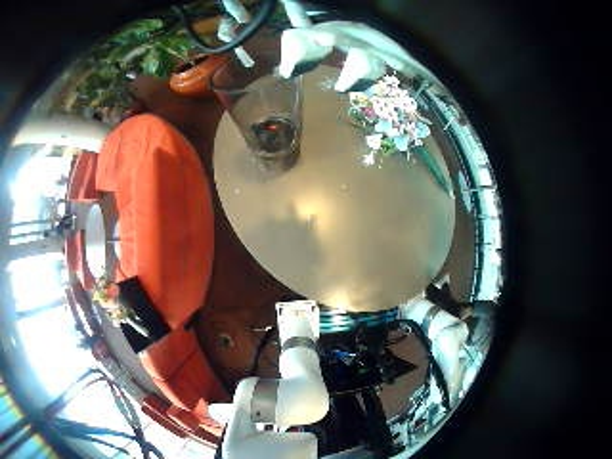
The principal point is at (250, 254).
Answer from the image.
> Taking depth into account, what's the distance between the curved sofa near (153, 211) and the round table near (345, 230)?
Around 76.9 centimetres
> Estimate how far from the lens the round table near (345, 230) is.
Around 30.7 centimetres
> The curved sofa near (153, 211) — depth?
Around 59.7 centimetres
> How far is the spot at (249, 308) from the spot at (243, 349)?
Around 49.2 centimetres
> Camera distance of the spot at (123, 232)?
Around 98.7 centimetres
> What's the as-the-crow-flies distance from the spot at (236, 291) to the spot at (224, 278)?
Around 15.1 centimetres
> Farther one, the spot at (255, 215) or the spot at (232, 314)?
The spot at (232, 314)
